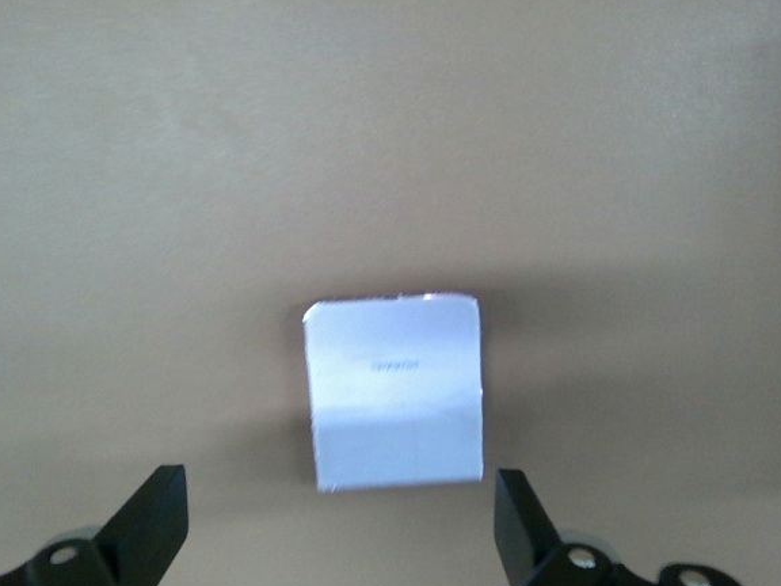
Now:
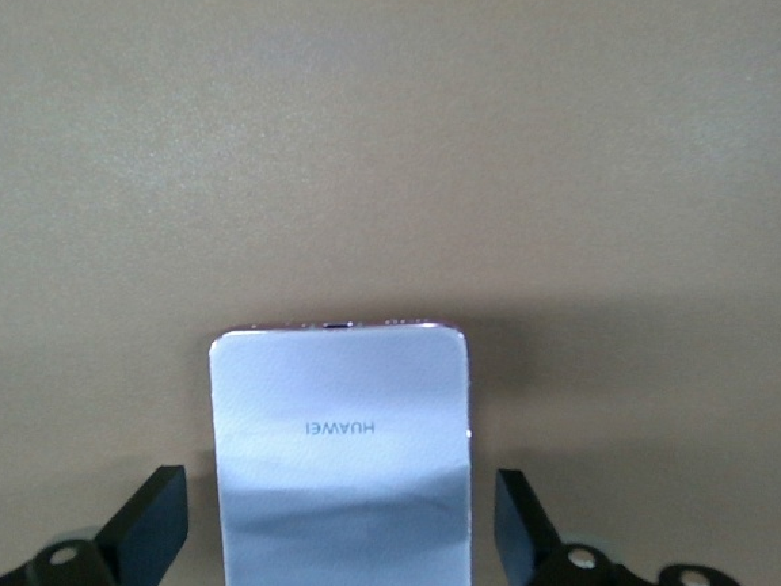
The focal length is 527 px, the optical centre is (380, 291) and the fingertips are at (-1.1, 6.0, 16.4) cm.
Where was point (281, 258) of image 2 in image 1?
[347, 248]
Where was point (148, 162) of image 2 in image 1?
[251, 186]
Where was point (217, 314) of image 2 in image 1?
[301, 290]
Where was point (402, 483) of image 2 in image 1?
[436, 401]
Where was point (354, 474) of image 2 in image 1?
[404, 396]
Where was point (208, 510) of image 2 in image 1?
[300, 431]
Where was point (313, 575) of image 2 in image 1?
[380, 465]
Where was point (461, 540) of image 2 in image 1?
[476, 439]
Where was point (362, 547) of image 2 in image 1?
[409, 445]
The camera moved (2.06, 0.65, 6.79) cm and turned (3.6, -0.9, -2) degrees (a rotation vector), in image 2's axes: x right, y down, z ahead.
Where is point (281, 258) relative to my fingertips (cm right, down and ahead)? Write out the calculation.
Match in image 1: (347, 248)
Lens distortion: small
Corrected for the turn = (347, 248) rotated by (-3.6, 0.9, 2) degrees = (356, 280)
Shift in x = 356 − 281 = 75 px
Pixels from centre = 356 − 380 = -24 px
Depth = (focal length × move right − pixels from centre × move ahead) ÷ shift = (527 × 2.06 − (-24) × 6.79) ÷ 75 = (1085.62 − (-162.96)) ÷ 75 = 1248.58 ÷ 75 = 16.6 cm
Right of the camera = (x − centre x) × depth ÷ focal length = (281 − 380) × 16.6 ÷ 527 = -3.1 cm
Down from the camera = (y − centre y) × depth ÷ focal length = (258 − 291) × 16.6 ÷ 527 = -1.0 cm
From the fingertips = (right, down, depth) − fingertips = (-3.1, -1.0, 16.6) − (-1.1, 6.0, 16.4) = (-2.0, -7.0, 0.2) cm
Would closing now pinch that exact spot? no
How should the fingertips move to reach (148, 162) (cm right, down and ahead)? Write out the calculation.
Match in image 1: (251, 186)
Lens distortion: small
Corrected for the turn = (251, 186) rotated by (-3.6, 0.9, 2) degrees = (264, 216)
Shift in x = 264 − 148 = 116 px
Pixels from centre = 264 − 380 = -116 px
Depth = (focal length × move right − pixels from centre × move ahead) ÷ shift = (527 × 2.06 − (-116) × 6.79) ÷ 116 = (1085.62 − (-787.64)) ÷ 116 = 1873.26 ÷ 116 = 16.1 cm
Right of the camera = (x − centre x) × depth ÷ focal length = (148 − 380) × 16.1 ÷ 527 = -7.1 cm
Down from the camera = (y − centre y) × depth ÷ focal length = (162 − 291) × 16.1 ÷ 527 = -3.9 cm
From the fingertips = (right, down, depth) − fingertips = (-7.1, -3.9, 16.1) − (-1.1, 6.0, 16.4) = (-6.0, -9.9, -0.3) cm
Would closing now pinch that exact spot? no
